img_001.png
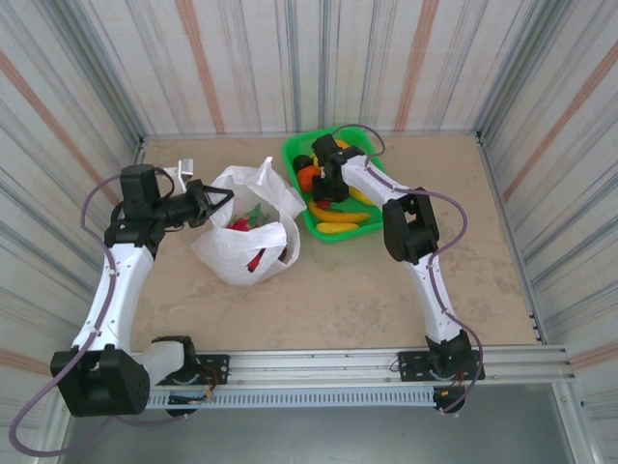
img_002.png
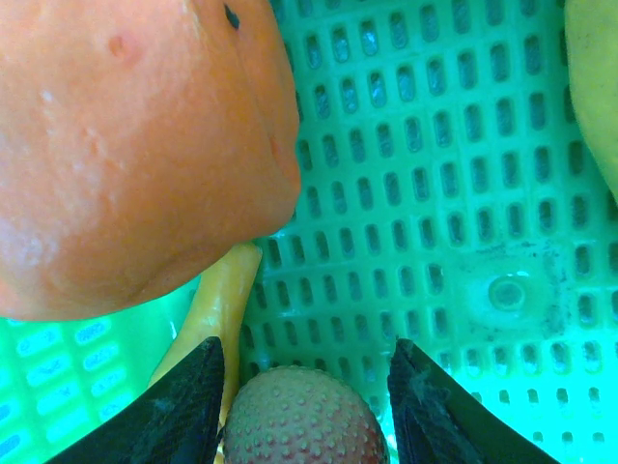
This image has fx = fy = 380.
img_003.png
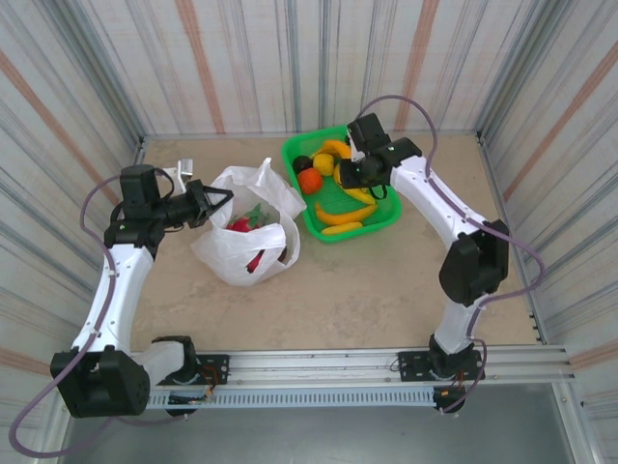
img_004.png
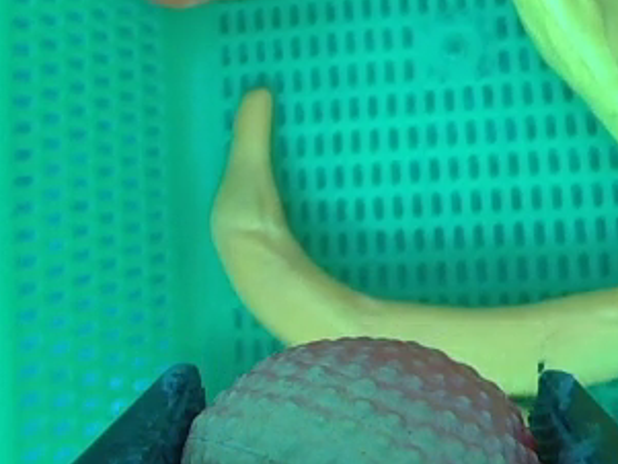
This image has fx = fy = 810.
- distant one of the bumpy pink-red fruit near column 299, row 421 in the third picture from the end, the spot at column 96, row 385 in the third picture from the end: the spot at column 96, row 385 in the third picture from the end
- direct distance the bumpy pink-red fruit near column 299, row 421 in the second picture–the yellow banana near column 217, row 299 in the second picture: 4 cm
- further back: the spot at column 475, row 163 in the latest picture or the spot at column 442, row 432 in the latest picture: the spot at column 475, row 163 in the latest picture
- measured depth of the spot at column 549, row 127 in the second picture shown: 8 cm
